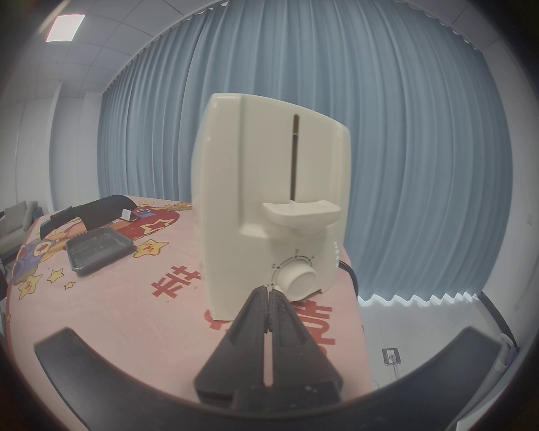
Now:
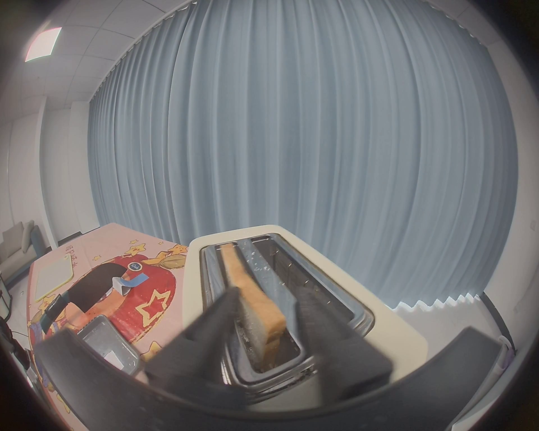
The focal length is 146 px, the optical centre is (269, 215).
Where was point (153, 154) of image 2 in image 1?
[165, 141]
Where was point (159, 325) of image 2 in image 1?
[158, 232]
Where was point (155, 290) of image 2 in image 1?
[160, 219]
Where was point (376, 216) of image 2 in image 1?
[367, 201]
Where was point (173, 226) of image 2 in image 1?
hidden
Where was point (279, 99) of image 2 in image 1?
[280, 96]
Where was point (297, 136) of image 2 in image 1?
hidden
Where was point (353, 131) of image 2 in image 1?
[343, 123]
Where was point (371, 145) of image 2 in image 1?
[360, 136]
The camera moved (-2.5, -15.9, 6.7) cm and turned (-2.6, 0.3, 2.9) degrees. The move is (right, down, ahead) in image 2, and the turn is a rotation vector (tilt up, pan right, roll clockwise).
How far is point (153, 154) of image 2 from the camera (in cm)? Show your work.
Match in image 1: (165, 141)
Lens distortion: too large to triangulate
Depth by eye ≈ 96.6 cm
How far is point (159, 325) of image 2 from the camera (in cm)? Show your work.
Match in image 1: (158, 232)
Lens distortion: too large to triangulate
Depth by eye ≈ 18.0 cm
